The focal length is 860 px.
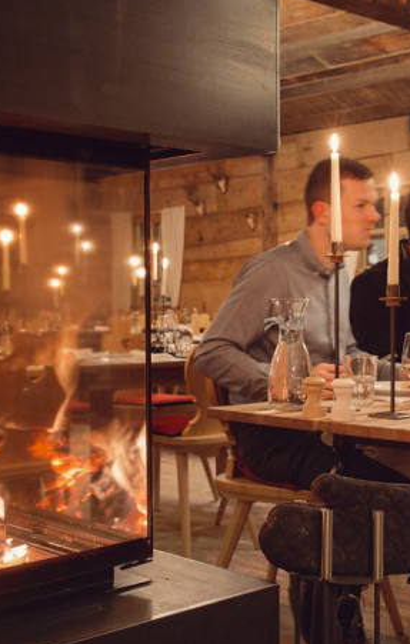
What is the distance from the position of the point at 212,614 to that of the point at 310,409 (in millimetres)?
796

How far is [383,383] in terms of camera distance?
257 cm

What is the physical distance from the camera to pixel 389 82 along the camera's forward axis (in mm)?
6510

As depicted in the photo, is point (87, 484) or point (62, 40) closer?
point (62, 40)

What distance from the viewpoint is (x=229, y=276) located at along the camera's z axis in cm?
830

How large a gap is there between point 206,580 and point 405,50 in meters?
5.56

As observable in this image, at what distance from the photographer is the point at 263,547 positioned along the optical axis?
44.5 inches

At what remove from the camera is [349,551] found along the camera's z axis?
1.11 meters

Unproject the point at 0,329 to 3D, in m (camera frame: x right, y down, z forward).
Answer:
(-0.32, 0.01, 1.36)

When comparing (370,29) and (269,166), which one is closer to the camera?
(370,29)

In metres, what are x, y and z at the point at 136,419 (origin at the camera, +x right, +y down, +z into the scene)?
(-0.12, 0.17, 1.49)

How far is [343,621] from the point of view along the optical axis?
222cm

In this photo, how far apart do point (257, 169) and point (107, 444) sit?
6779 millimetres

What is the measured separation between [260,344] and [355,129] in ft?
17.1

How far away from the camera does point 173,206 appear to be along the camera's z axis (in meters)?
8.80

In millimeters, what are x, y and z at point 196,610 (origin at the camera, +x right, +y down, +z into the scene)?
(-13, 430, 1278)

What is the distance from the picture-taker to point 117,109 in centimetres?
127

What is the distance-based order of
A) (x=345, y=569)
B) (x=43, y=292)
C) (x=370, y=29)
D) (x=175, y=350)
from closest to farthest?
1. (x=345, y=569)
2. (x=43, y=292)
3. (x=175, y=350)
4. (x=370, y=29)

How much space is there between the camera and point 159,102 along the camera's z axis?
1.32 m

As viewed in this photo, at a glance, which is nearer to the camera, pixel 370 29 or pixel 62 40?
pixel 62 40

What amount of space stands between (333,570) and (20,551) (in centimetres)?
54

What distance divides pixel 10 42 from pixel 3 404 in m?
0.56

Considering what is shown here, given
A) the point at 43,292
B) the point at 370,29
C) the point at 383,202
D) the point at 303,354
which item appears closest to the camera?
the point at 43,292
